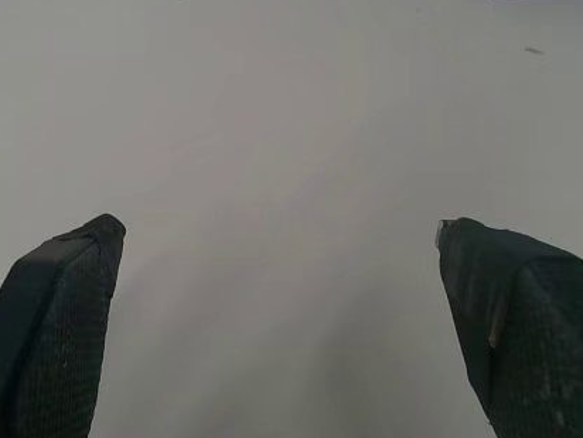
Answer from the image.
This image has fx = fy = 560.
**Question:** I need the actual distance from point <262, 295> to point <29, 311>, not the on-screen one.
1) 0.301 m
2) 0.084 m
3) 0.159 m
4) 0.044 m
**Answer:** 2) 0.084 m

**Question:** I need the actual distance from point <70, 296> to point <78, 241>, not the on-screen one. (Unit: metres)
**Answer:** 0.015 m

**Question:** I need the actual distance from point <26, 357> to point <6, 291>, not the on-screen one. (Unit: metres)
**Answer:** 0.013 m

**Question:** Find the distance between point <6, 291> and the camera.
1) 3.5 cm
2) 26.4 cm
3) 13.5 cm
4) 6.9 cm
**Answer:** 4) 6.9 cm

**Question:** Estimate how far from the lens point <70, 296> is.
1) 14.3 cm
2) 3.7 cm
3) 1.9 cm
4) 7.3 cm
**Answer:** 4) 7.3 cm

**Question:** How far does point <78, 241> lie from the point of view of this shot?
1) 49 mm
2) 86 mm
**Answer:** 2) 86 mm

